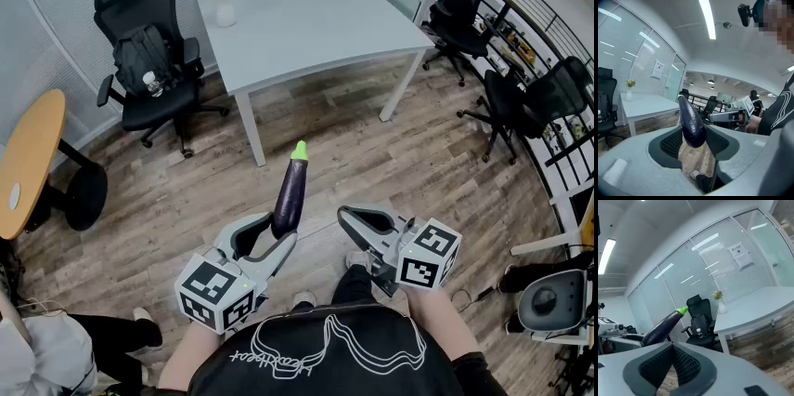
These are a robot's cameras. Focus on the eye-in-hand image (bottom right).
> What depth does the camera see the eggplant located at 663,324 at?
Around 0.5 ft.
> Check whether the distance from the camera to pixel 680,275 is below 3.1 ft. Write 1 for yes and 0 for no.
0
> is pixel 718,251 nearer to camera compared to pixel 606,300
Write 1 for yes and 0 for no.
1
